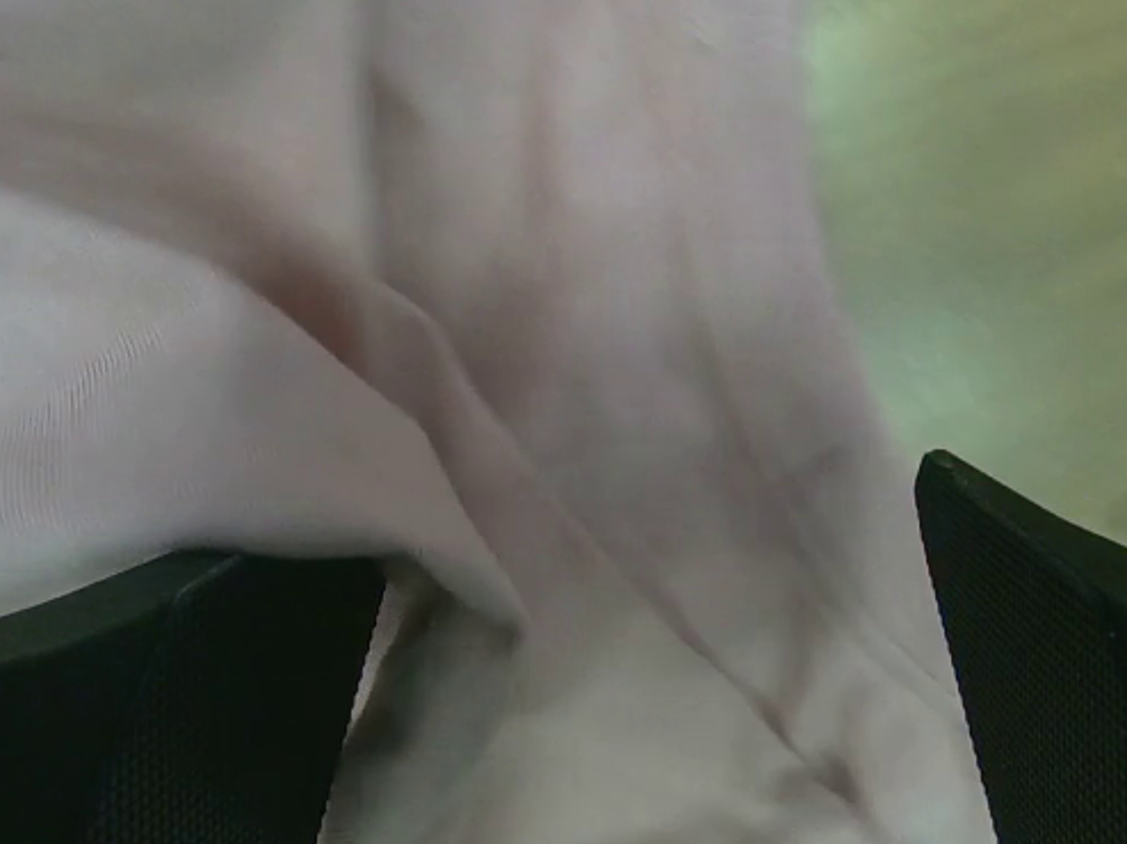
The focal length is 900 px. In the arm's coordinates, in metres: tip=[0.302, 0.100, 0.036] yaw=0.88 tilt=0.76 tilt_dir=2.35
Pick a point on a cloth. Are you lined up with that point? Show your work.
Cloth: pixel (386, 229)
Spot straight below the gripper: (644, 448)
Offset right in the image: about -0.045 m
Offset up in the image: about 0.041 m
Image right, in the arm's axes = (cos(yaw), sin(yaw)) = (cos(0.88), sin(0.88)) = (0.637, 0.771)
Image up, in the arm's axes = (-sin(yaw), cos(yaw)) = (-0.771, 0.637)
Move = offset right * image right + offset up * image up = -0.045 * (0.637, 0.771) + 0.041 * (-0.771, 0.637) = (-0.060, -0.009) m
Goal = tip + move = (0.302, 0.100) + (-0.060, -0.009) = (0.242, 0.091) m
Length of the move = sqrt((-0.060)^2 + (-0.009)^2) = 0.061 m
Lined up (within 0.02 m)? 0.061 >= 0.02, so no
